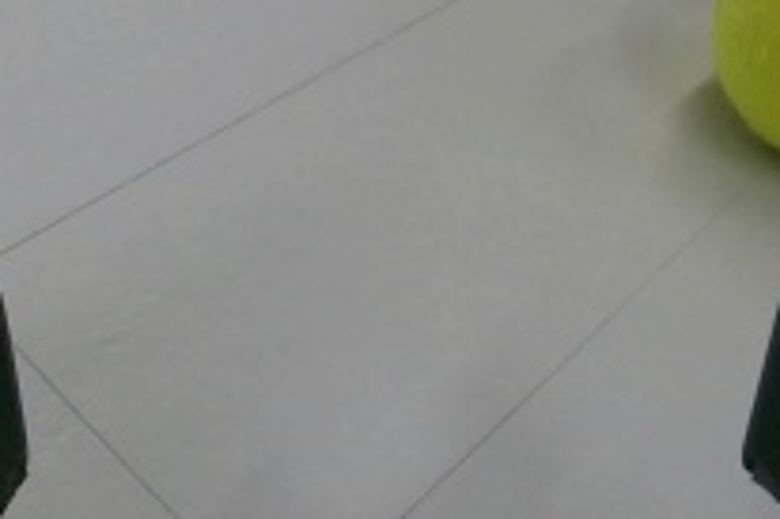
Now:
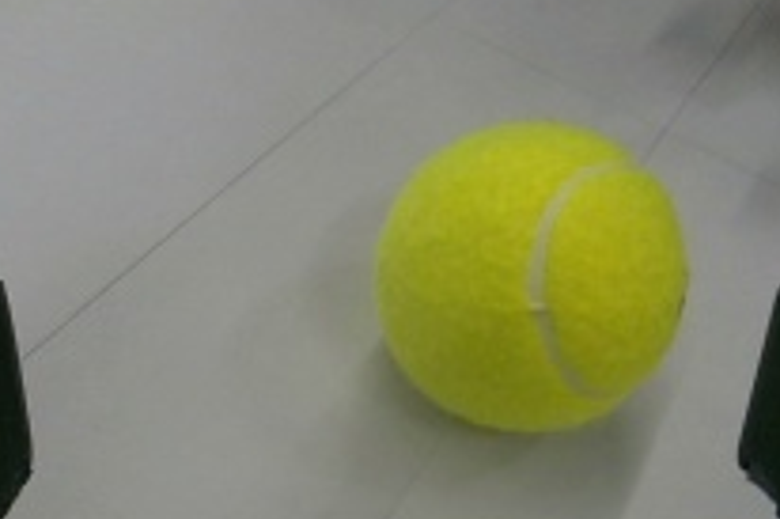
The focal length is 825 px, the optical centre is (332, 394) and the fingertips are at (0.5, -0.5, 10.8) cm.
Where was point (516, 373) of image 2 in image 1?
out of view
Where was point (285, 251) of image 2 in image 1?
[596, 10]
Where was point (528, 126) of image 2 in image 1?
out of view
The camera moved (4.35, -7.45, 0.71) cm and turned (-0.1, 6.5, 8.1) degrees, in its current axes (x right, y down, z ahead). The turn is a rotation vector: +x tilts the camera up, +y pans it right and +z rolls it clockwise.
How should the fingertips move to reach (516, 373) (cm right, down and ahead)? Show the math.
Same point in image 1: out of view, so can't triangulate
Estimated depth: about 16.0 cm
Right of the camera = (x - centre x) * depth / focal length = (516 - 332) * 16.0 / 825 = 3.6 cm
Down from the camera = (y - centre y) * depth / focal length = (373 - 394) * 16.0 / 825 = -0.4 cm
From the fingertips = (right, down, depth) - fingertips = (3.6, -0.4, 16.0) - (0.5, -0.5, 10.8) = (3.1, 0.1, 5.2) cm
Between the fingers? no
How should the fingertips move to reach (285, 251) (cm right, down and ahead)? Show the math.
Same point in image 1: (596, 10)
Lens distortion: small
With the camera's turn undone = (596, 10) rotated by (0.1, -6.5, -8.1) degrees = (442, -8)
Shift in y = -8 - 251 = -259 px
Pixels from centre = -8 - 394 = -402 px
Depth = (focal length * move down - pixels from centre * move ahead) / shift = (825 * (-7.45) - (-402) * 0.71) / (-259) = (-6146.25 - (-285.42)) / (-259) = -5860.83 / (-259) = 22.6 cm
Right of the camera = (x - centre x) * depth / focal length = (285 - 332) * 22.6 / 825 = -1.3 cm
Down from the camera = (y - centre y) * depth / focal length = (251 - 394) * 22.6 / 825 = -3.9 cm
From the fingertips = (right, down, depth) - fingertips = (-1.3, -3.9, 22.6) - (0.5, -0.5, 10.8) = (-1.8, -3.4, 11.8) cm
Between the fingers? no
